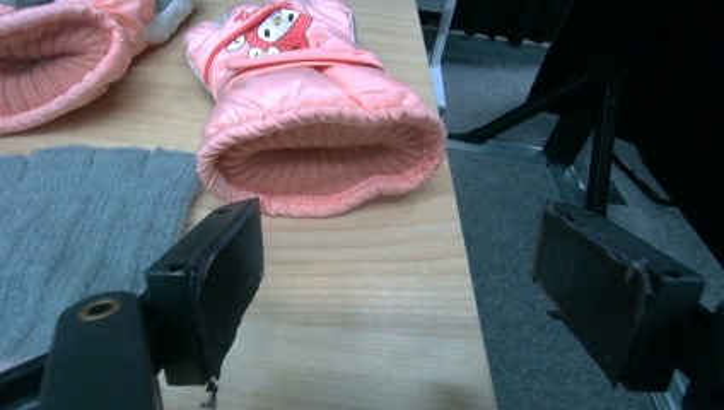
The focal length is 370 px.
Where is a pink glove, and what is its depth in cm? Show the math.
Pixel: (323, 135)
Edge pixels: (209, 116), (417, 98)
Span in the image = sqrt((417 - 209)^2 + (116 - 98)^2) = 209 px
Actual span ≈ 7.8 cm
Depth = focal length * actual span / span in the image = 370 * 7.8 / 209 = 13.8 cm
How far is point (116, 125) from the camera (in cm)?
19.0
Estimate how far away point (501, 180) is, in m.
1.166
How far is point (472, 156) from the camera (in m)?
1.238
